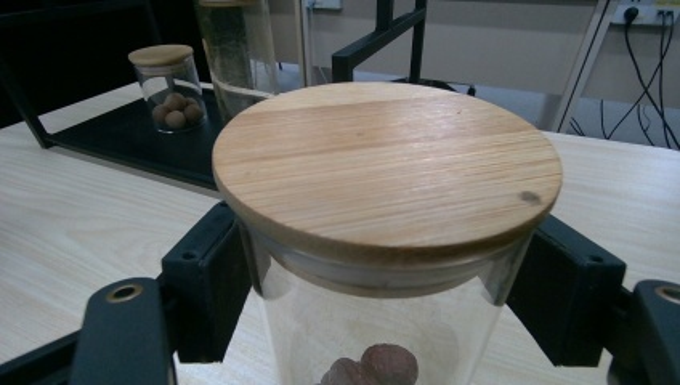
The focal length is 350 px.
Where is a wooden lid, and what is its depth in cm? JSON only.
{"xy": [385, 174], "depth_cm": 5.3}
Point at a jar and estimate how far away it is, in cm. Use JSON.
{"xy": [165, 72], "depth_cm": 37.7}
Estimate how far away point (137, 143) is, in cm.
39.6
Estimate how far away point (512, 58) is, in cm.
139.1
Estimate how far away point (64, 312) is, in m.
0.223
